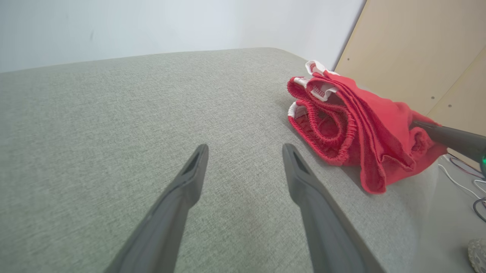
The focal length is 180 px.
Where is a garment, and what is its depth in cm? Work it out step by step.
Location: (357, 121)
Edges: (338, 165), (379, 97)
Size in pixels = √((379 − 338)² + (165 − 97)²) = 79 px
Real size ≈ 8.4 cm
Distance = focal length × real size / size in pixels = 180 × 8.4 / 79 = 19.1 cm
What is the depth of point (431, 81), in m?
0.91
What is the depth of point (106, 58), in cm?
44.9
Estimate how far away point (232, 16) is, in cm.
59.9
